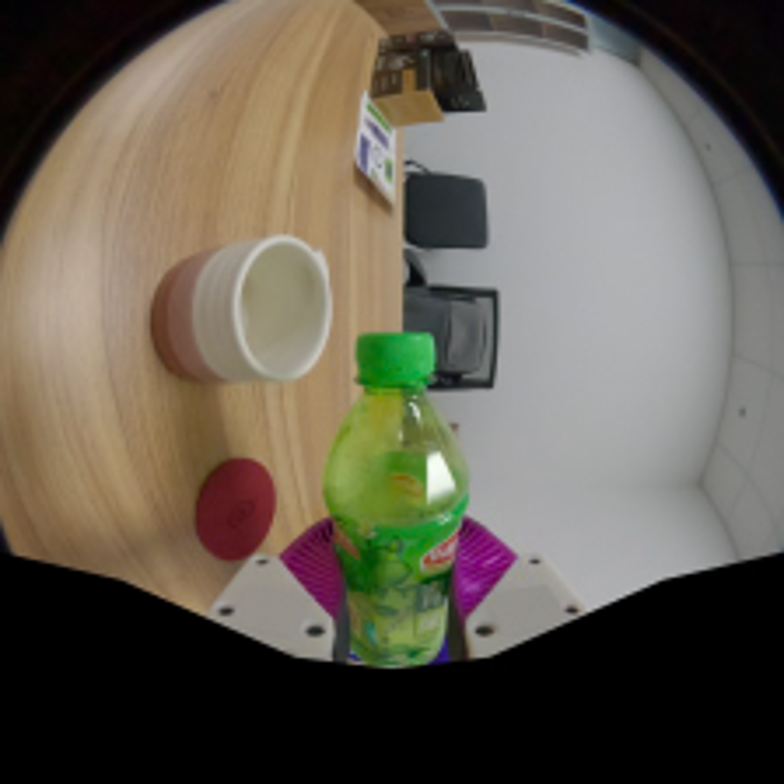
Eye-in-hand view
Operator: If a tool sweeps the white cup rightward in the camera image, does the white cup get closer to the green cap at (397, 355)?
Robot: Yes
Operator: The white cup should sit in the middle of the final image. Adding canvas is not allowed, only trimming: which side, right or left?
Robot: Right
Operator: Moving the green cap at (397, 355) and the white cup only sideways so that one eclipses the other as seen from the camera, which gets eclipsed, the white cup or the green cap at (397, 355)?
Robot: The white cup
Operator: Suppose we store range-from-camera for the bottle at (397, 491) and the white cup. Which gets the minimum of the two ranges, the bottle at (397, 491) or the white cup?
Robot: The bottle
